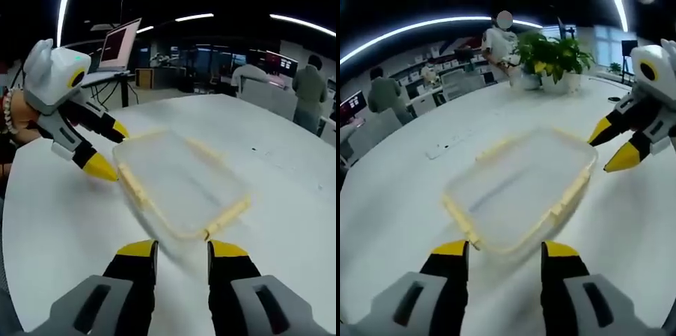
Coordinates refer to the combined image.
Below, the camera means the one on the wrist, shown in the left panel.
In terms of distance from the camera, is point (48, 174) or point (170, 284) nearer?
point (170, 284)

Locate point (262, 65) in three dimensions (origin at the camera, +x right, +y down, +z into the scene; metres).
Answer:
(1.793, -2.026, 2.178)

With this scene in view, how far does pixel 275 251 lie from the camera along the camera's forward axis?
15.9 centimetres

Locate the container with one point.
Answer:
(180, 181)

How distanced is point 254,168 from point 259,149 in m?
0.11

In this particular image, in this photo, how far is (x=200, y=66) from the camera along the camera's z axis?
4105mm

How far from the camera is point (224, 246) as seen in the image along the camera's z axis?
3.71 inches

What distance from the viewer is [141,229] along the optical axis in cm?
19.5

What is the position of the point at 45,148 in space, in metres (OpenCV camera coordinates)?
(-0.361, -0.059, 0.359)

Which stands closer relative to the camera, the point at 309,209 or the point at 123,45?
the point at 309,209

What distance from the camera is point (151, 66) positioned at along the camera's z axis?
4.53 metres

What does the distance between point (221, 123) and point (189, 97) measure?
0.37 m

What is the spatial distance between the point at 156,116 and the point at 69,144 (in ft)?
1.30

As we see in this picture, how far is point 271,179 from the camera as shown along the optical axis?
0.28m

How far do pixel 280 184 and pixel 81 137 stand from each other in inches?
14.19

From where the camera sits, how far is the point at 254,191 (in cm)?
25.2

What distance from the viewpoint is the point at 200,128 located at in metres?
0.45

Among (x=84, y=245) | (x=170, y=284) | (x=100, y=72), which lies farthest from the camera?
(x=100, y=72)
